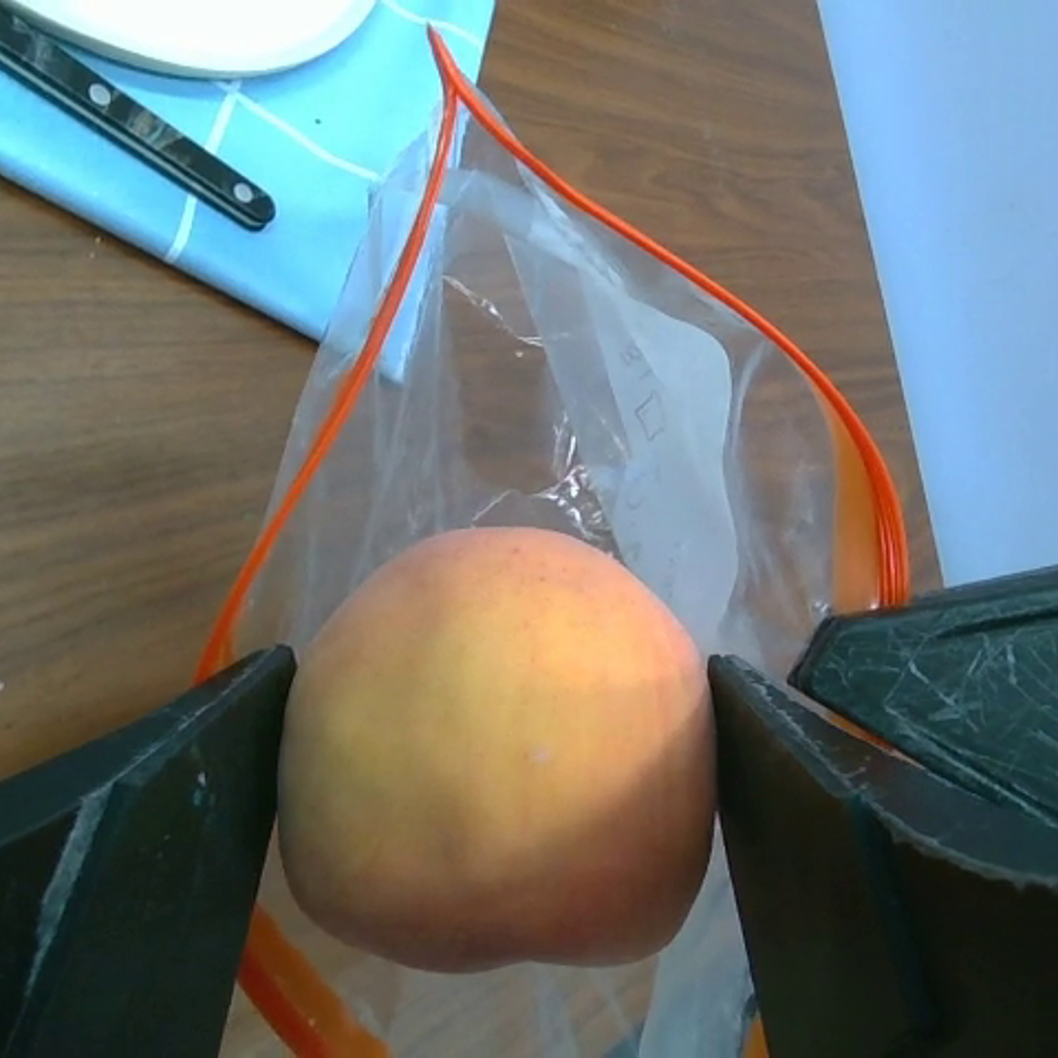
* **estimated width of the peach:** 6.2 centimetres
